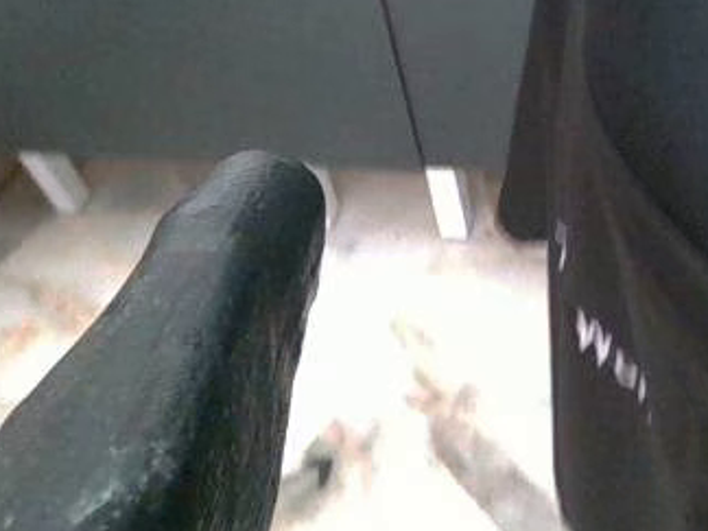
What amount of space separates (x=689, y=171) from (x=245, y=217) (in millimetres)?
52

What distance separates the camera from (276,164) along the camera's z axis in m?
0.100

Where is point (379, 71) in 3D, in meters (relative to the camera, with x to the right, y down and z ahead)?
(0.024, -0.187, 0.851)

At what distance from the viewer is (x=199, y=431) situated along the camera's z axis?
63 millimetres

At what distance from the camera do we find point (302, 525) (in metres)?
0.963

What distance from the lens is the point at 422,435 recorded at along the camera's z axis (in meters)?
0.991

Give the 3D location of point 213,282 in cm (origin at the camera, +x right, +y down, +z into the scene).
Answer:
(-1.1, 0.1, 7.2)

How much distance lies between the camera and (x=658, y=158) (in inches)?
4.06

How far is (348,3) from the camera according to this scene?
0.801m

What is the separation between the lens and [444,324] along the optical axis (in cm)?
107.9

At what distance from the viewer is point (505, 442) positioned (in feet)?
3.152

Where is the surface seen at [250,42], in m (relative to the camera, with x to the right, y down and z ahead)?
(-0.100, -0.217, 0.871)

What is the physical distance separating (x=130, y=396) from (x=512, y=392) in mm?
963

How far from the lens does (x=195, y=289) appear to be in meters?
0.071
